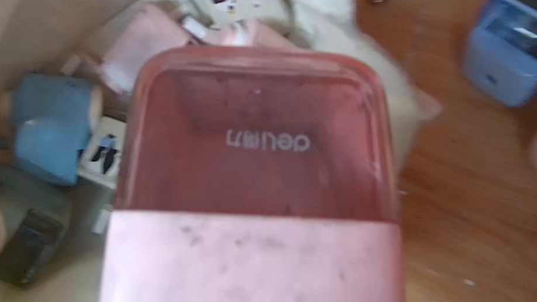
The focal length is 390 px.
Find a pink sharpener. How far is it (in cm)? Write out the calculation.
Pixel: (248, 264)
Opposite edges: (104, 262), (401, 262)
Apparent size = 401 − 104 = 297 px
Physical size ≈ 5.0 cm
Depth = focal length × physical size ÷ apparent size = 390 × 5.0 ÷ 297 = 6.6 cm
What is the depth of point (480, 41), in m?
0.277
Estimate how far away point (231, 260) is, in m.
0.064
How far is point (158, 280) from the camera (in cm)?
6.3
